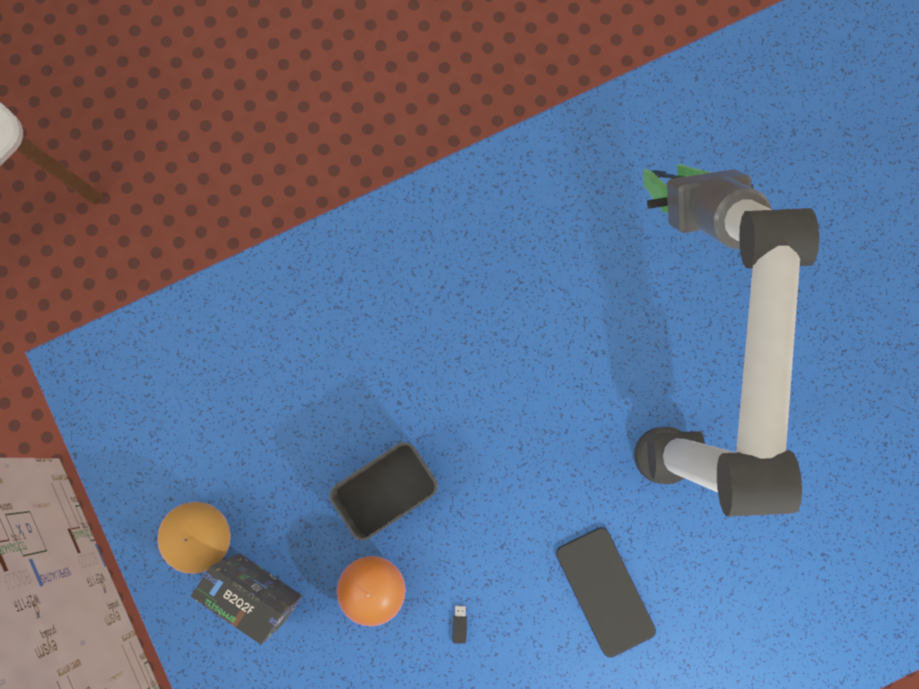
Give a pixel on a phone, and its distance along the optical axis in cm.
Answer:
[606,592], 130.1 cm

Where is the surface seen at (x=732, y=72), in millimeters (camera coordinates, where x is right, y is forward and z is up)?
(343, 1376, 342)

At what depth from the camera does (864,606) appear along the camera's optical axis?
130.8 centimetres

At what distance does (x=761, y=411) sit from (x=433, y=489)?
0.514 meters

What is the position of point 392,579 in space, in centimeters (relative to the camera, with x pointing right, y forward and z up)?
(-7.6, 125.0, -26.9)

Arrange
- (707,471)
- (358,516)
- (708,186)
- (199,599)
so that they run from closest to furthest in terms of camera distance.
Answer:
1. (707,471)
2. (708,186)
3. (199,599)
4. (358,516)

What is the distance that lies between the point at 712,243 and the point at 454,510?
456 millimetres

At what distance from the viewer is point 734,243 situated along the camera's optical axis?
3.441 feet

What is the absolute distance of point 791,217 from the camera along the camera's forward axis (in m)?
0.958

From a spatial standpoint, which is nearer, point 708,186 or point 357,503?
point 708,186

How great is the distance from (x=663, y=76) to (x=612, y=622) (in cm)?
67.4

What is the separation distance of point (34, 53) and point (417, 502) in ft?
5.173

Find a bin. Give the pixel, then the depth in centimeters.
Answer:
[383, 491], 131.8 centimeters

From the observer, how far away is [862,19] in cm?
138.4

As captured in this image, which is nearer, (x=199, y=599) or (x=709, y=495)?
(x=199, y=599)

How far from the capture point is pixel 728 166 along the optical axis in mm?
1363

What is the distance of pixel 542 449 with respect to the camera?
1.326 meters

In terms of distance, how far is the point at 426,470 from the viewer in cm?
126.3

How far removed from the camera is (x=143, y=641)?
2.219 metres
